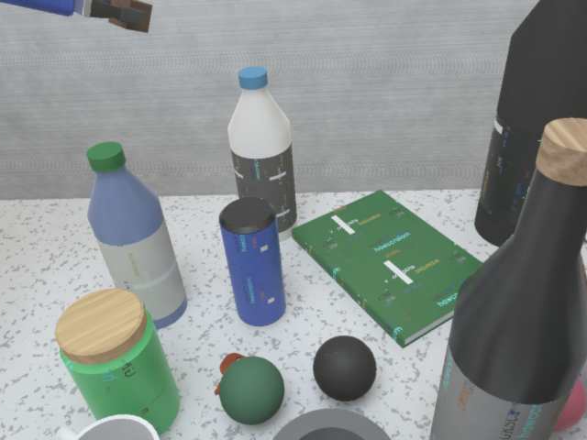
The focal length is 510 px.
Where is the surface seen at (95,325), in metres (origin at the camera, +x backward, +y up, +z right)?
(-0.380, -0.078, -0.146)

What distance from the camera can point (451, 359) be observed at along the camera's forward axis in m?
0.32

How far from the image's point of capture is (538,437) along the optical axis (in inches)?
12.31

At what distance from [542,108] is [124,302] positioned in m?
0.42

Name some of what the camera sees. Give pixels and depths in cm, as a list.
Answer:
- ball [251, 390]: 41.8 cm
- can [254, 259]: 47.2 cm
- jar [117, 357]: 37.5 cm
- bottle [529, 302]: 25.7 cm

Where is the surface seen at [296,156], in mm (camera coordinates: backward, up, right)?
(-1017, 127, 6)

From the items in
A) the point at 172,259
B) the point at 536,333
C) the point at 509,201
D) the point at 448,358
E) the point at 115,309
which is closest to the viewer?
the point at 536,333

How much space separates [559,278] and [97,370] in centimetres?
30.8

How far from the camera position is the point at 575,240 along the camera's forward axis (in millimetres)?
241

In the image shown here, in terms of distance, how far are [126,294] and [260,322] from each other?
0.16m

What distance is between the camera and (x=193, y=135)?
99.9 cm

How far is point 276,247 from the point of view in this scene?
483mm

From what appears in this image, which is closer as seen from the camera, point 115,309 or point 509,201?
point 115,309

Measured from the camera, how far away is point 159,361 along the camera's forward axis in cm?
41.1

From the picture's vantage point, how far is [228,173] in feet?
3.45

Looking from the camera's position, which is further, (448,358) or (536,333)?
(448,358)

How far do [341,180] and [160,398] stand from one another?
69.7 centimetres

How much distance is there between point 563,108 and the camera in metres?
0.48
